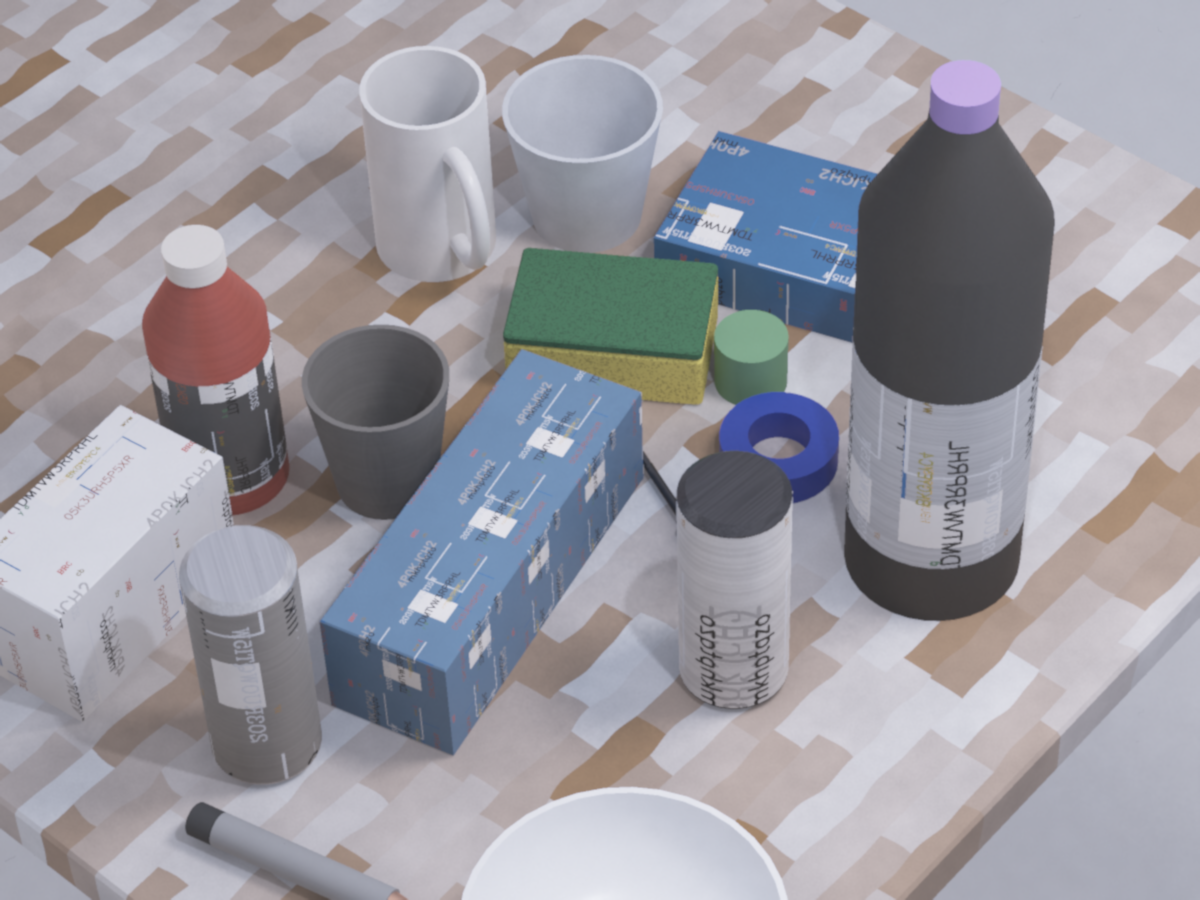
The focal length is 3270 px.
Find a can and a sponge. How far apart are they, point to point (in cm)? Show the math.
Can: pixel (734, 578), depth ≈ 149.5 cm
Sponge: pixel (618, 319), depth ≈ 169.5 cm
Offset in the image plane ≈ 13.7 cm
Depth offset = 169.5 - 149.5 = 20.0 cm
Straight-line distance = sqrt(offset in the image plane^2 + depth offset^2) = sqrt(13.7^2 + 20.0^2) = 24.2 cm
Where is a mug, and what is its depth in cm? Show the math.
Pixel: (429, 163)
Edges: (419, 46), (436, 281)
Apparent size = sqrt((436 - 419)^2 + (281 - 46)^2) = 236 px
True size ≈ 12.8 cm
Distance from the camera = focal length * true size / apparent size = 3270 * 12.8 / 236 = 177.4 cm
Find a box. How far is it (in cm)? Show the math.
Pixel: (483, 551)
Edges: (365, 719), (599, 377)
Apparent size = sqrt((599 - 365)^2 + (719 - 377)^2) = 414 px
True size ≈ 21.0 cm
Distance from the camera = focal length * true size / apparent size = 3270 * 21.0 / 414 = 165.9 cm
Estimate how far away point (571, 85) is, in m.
1.79
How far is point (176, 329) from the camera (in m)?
1.58
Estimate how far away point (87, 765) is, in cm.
156.0
